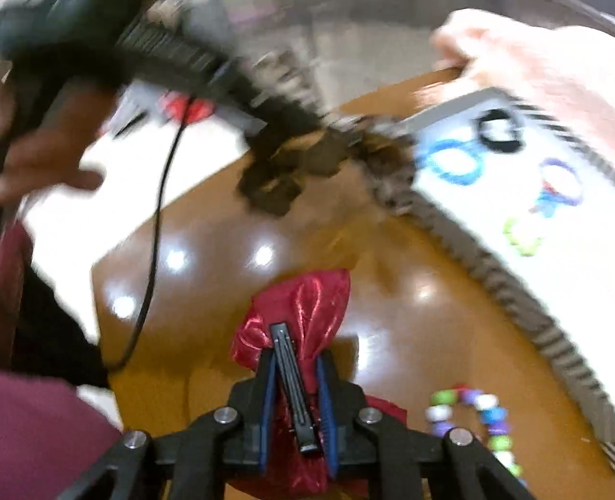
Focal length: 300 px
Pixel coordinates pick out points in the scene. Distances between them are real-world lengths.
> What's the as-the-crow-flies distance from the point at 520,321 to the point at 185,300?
Approx. 23.9cm
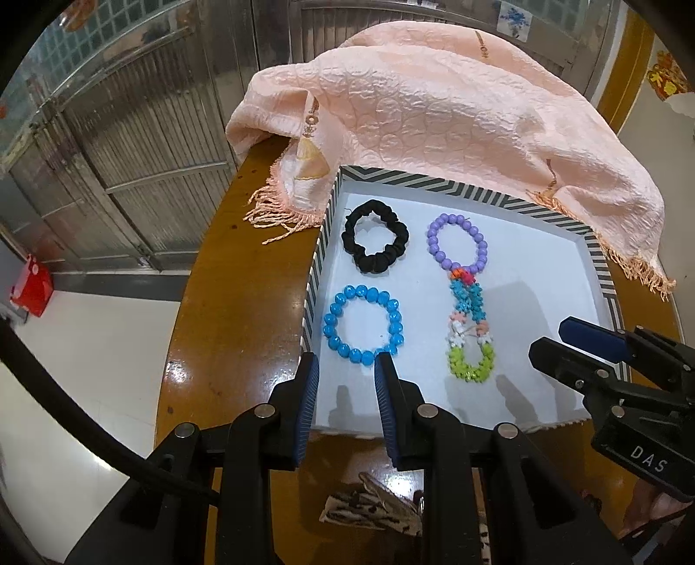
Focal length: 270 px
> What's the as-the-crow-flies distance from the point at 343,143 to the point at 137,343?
Approx. 131.6cm
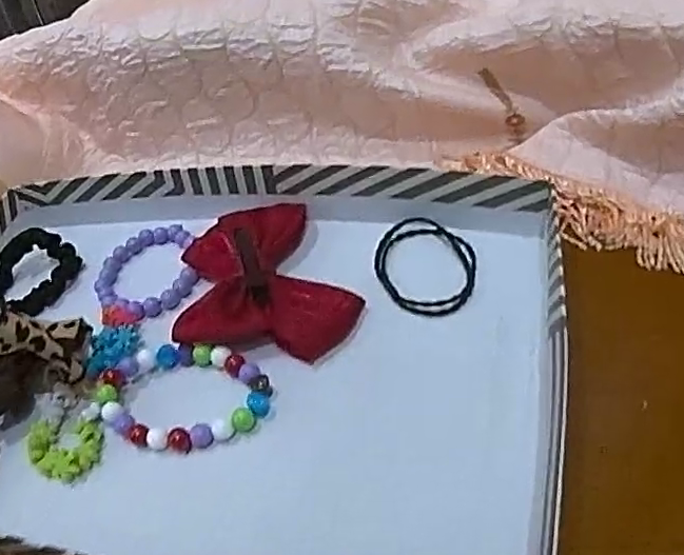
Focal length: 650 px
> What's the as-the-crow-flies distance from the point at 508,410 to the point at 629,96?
Approx. 20.9cm
